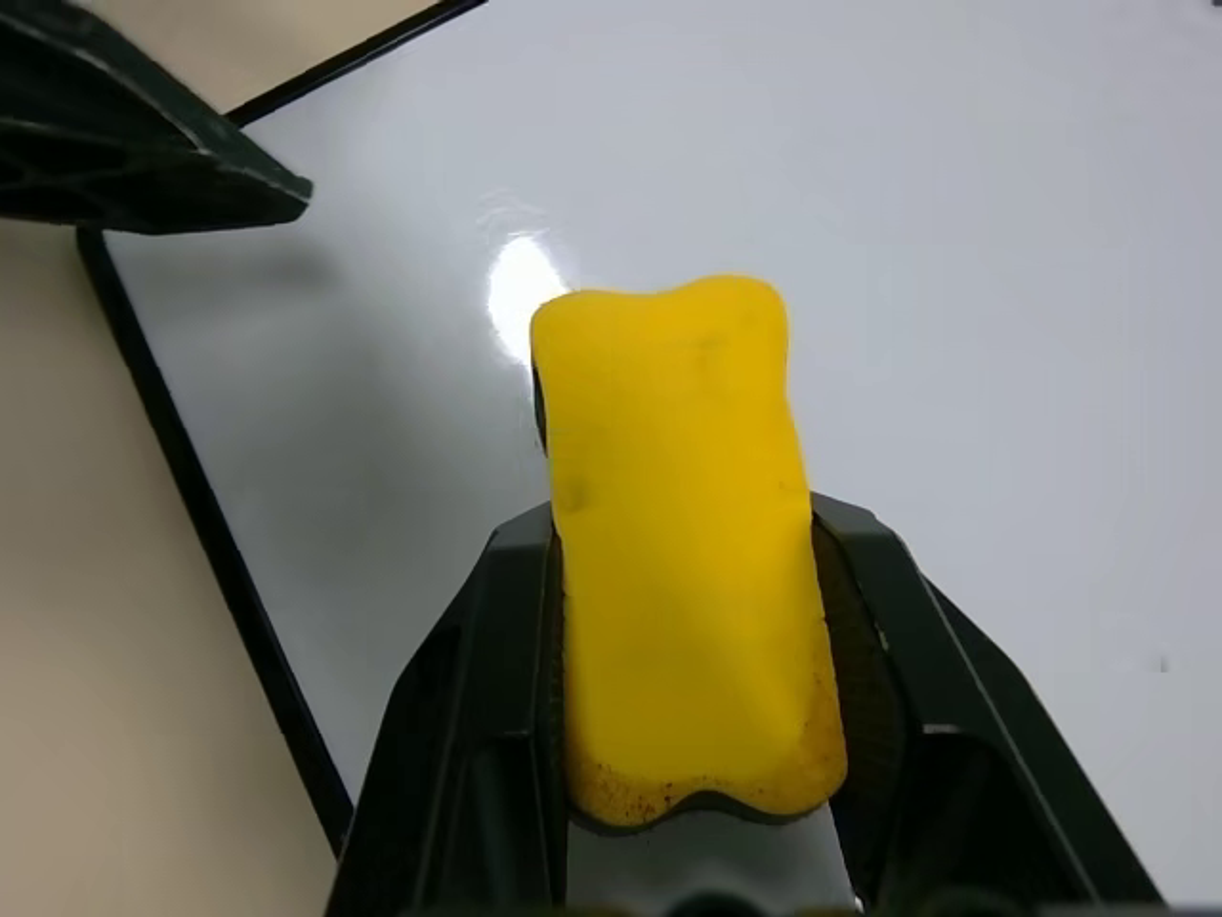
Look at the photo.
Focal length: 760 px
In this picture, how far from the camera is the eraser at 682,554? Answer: 7.9 centimeters
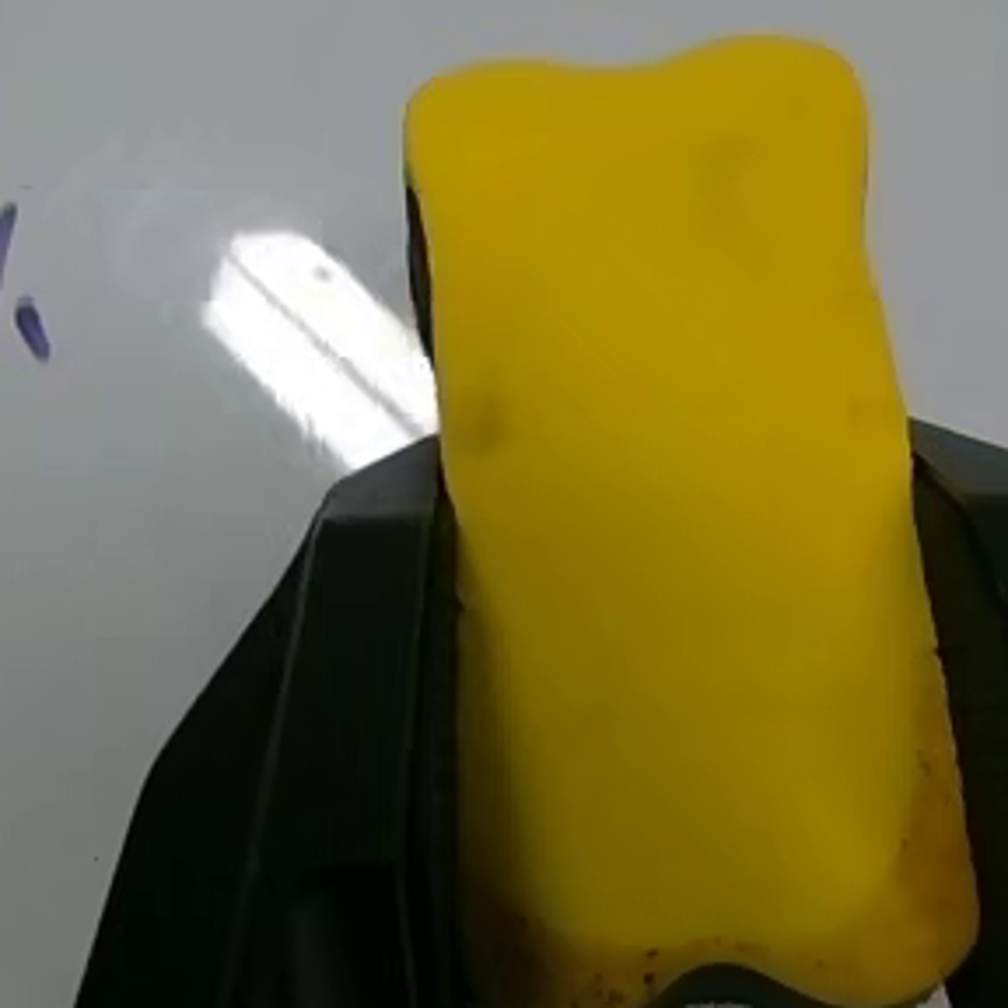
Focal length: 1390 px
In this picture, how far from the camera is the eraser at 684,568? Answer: 8.1 centimeters
